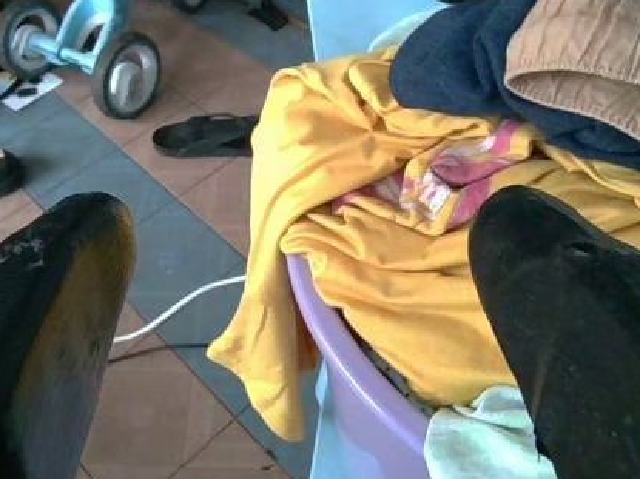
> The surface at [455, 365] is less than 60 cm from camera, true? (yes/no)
yes
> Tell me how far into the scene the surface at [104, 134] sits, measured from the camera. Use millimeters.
1170
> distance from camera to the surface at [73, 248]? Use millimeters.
73
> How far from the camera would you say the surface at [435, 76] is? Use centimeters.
27.3
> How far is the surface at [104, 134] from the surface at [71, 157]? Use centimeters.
7.7
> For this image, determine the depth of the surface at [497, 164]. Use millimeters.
279
